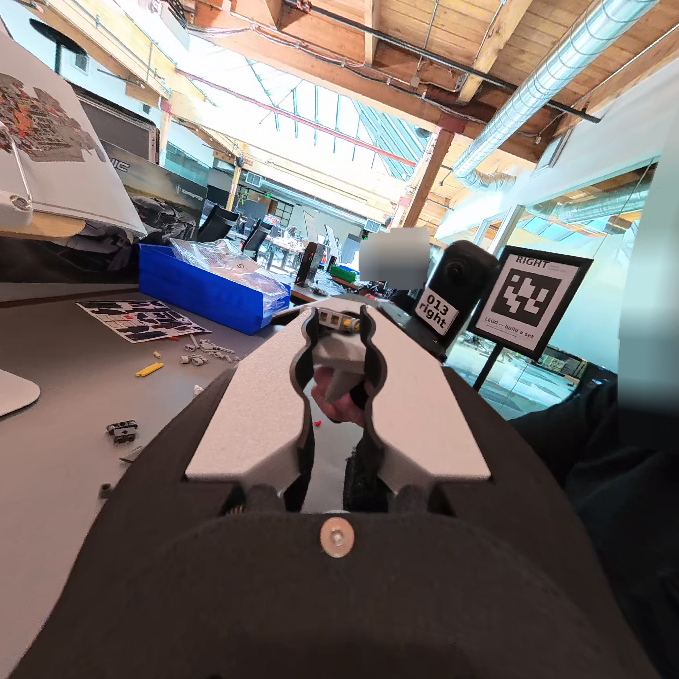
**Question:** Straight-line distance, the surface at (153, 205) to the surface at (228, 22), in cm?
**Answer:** 482

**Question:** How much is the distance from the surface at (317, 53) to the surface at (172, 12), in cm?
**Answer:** 165

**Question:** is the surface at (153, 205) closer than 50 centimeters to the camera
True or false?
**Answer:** False.

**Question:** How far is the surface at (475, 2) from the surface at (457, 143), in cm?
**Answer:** 158

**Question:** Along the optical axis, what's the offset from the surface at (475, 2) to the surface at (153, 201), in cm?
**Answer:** -200

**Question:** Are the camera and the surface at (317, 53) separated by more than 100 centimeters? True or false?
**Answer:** True.

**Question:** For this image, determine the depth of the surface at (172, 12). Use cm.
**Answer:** 323

